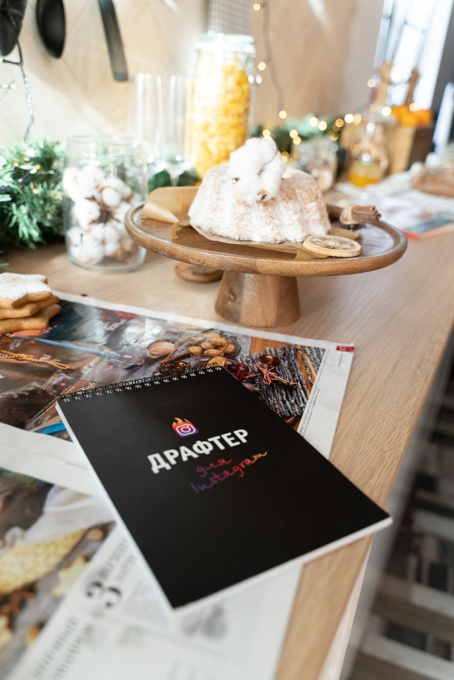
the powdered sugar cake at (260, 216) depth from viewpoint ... 72.2 centimeters.
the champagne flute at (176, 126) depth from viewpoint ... 104.1 centimeters.
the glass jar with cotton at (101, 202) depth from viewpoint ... 83.4 centimeters.
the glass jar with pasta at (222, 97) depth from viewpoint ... 106.5 centimeters.
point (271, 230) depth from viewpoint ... 72.5 centimeters.
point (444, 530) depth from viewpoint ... 114.2 centimeters.
